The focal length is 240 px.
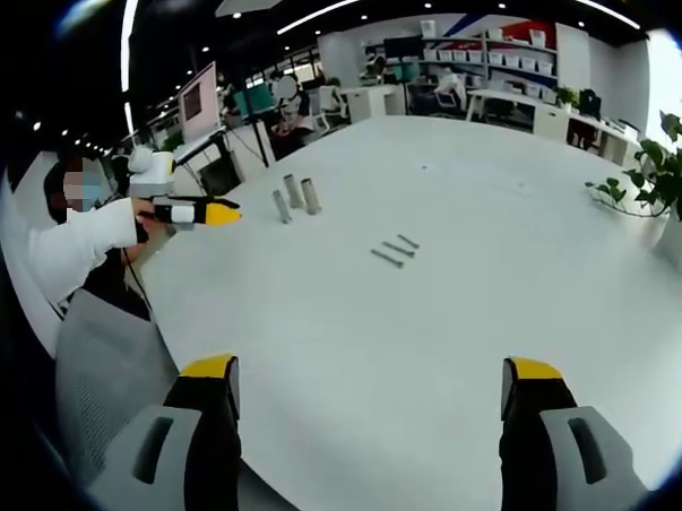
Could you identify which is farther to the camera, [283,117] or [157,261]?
[283,117]

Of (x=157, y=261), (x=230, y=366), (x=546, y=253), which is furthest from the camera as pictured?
(x=157, y=261)

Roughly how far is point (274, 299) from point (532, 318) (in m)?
0.309

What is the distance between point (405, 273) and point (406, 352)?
10.4 cm

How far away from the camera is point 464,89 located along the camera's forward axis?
117.19 inches

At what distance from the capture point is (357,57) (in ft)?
13.221

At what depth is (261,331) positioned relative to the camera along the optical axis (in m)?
0.263

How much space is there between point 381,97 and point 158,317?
3.702 metres

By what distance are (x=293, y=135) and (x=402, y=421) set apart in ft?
8.675

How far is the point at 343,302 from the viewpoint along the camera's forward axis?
271 millimetres

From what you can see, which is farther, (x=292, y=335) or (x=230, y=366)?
(x=292, y=335)

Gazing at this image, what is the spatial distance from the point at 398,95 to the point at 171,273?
390.2cm

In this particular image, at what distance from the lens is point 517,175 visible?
409 mm

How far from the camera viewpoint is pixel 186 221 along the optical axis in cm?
26.4

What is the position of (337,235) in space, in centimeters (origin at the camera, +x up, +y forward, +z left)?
(3.0, 36.6, 0.5)

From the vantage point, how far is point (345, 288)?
286 millimetres

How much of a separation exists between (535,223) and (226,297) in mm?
492

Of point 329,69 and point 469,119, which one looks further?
point 329,69

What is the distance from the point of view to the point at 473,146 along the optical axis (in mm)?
565

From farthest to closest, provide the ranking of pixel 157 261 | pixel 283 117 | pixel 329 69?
pixel 329 69
pixel 283 117
pixel 157 261

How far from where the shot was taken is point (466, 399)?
6.28 inches

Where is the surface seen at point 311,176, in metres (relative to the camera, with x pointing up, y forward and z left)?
(0.193, 0.568, 0.074)

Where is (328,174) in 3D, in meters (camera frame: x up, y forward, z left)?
(0.195, 0.556, 0.032)
